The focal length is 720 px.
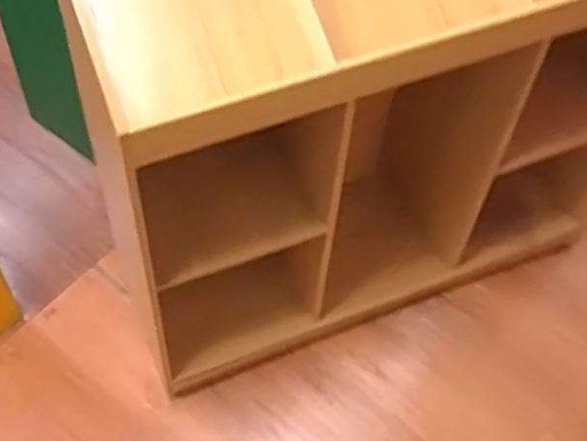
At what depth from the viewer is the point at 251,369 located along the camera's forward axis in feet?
4.758

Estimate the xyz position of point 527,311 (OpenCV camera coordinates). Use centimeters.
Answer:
(47.5, 18.6, 156.9)

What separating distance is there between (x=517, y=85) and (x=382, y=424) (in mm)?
679

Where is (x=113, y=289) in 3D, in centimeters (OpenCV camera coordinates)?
(-38.8, 14.8, 151.8)

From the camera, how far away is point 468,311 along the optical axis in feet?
5.194

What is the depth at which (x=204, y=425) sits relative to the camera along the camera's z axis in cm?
138.5

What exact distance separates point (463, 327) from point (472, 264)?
133 mm

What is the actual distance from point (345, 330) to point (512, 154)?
0.479 meters

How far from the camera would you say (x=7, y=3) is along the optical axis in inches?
61.66

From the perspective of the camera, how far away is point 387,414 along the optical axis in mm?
1426

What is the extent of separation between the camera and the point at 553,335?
152.6cm

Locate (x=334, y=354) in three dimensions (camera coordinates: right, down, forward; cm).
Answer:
(7.6, 26.8, 148.2)

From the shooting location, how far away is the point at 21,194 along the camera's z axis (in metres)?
1.708

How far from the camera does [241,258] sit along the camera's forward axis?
116.8cm

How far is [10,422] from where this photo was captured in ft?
4.488
